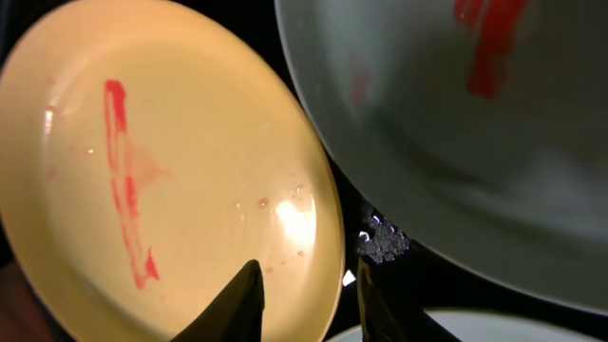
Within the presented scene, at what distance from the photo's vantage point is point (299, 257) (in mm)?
132

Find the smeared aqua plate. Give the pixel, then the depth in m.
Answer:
(456,124), 0.101 m

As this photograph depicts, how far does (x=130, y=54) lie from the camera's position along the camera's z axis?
5.22 inches

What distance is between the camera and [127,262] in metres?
0.171

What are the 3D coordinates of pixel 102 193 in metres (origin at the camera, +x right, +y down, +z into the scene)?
(-0.107, 0.013, 0.164)

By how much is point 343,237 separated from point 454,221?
0.039 meters

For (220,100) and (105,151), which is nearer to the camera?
(220,100)

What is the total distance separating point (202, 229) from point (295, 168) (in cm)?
6.1

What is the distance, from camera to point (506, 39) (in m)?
0.090

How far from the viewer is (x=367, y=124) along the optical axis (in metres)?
0.106

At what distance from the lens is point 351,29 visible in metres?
0.099

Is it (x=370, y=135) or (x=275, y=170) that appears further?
(x=275, y=170)

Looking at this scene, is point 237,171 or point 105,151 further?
point 105,151

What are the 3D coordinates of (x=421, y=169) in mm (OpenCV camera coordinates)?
(41, 0, 106)

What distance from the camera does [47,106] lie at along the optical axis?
15.4 cm

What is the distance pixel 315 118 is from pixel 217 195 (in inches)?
2.64

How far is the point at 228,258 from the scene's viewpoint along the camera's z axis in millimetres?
148

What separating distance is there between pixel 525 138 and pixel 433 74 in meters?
0.035
